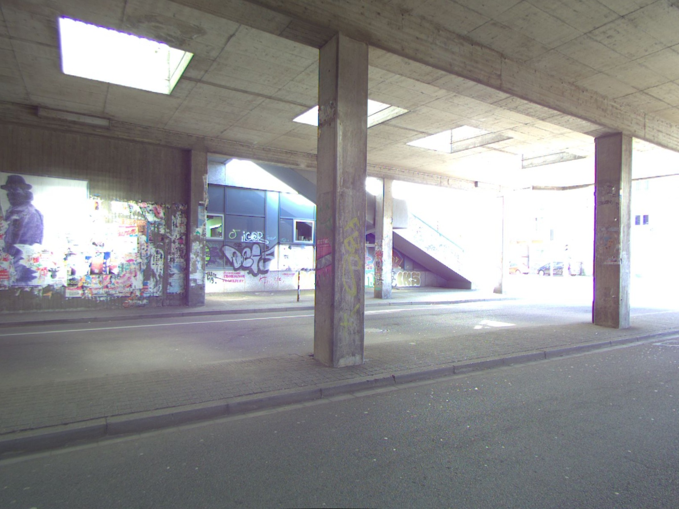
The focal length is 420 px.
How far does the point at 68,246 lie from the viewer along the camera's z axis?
1074cm

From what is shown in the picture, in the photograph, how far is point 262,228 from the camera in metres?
17.2

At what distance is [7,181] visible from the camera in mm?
10063

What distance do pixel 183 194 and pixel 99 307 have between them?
3.76m

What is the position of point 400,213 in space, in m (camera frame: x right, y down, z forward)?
(2.51, -1.61, 17.22)

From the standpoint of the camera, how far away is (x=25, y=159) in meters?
10.2

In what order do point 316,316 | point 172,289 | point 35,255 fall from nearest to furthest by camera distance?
point 316,316 → point 35,255 → point 172,289

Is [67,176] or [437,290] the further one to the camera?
[437,290]

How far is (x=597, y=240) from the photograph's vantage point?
9.31 metres

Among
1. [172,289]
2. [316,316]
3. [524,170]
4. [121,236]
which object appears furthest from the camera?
[524,170]

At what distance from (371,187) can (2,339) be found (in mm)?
12384

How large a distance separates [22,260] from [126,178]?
3154mm

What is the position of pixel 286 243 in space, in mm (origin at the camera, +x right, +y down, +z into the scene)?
(-2293, -453, 17894)

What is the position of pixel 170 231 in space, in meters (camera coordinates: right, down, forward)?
(-4.90, -0.63, 12.08)

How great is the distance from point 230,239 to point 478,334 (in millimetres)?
11563

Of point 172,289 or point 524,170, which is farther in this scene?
point 524,170

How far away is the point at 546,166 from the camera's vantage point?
1579cm

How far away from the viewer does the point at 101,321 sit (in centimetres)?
950

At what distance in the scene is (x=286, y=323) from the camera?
9296mm

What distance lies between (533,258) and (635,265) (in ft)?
37.3

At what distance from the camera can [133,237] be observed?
1157 cm

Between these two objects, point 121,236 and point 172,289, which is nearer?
point 121,236

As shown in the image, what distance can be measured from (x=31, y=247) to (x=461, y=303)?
12768 millimetres
